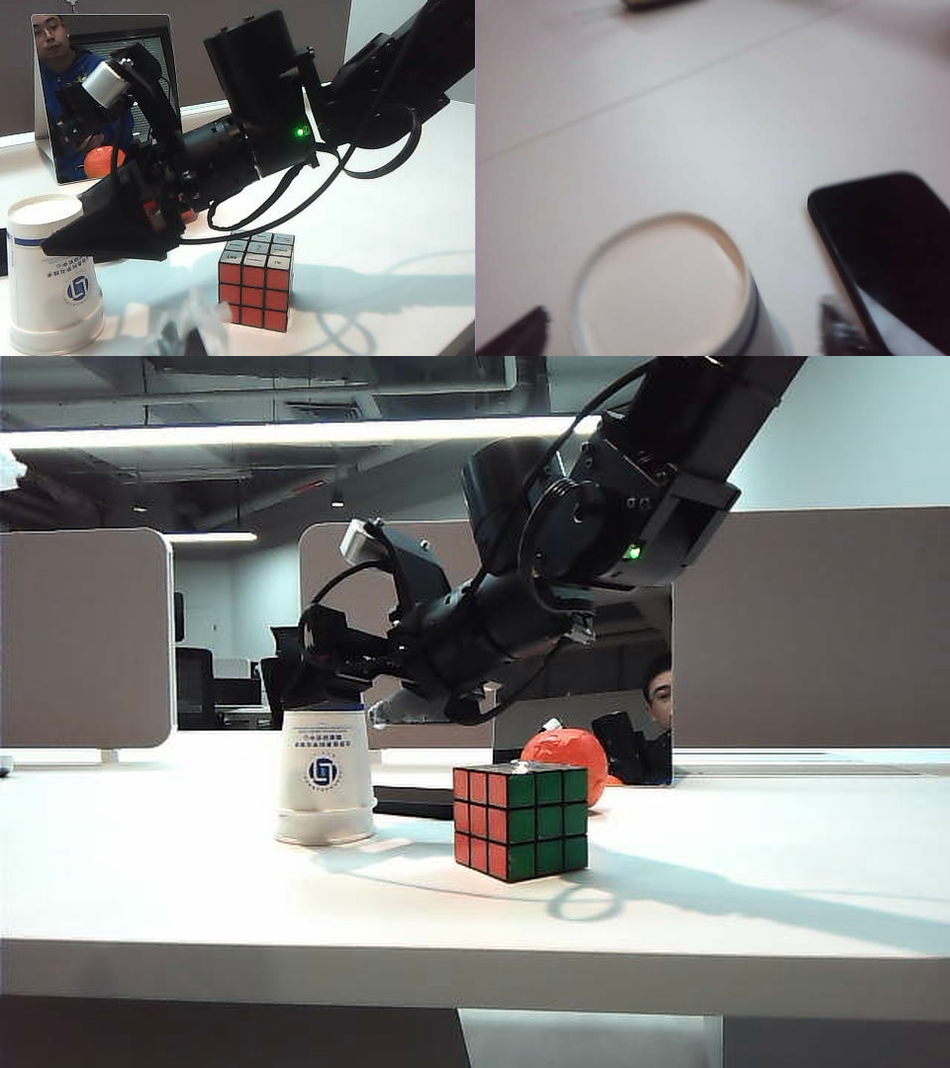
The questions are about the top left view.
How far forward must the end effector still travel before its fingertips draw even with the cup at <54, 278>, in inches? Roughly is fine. 7 in
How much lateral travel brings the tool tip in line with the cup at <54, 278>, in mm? left: 113 mm
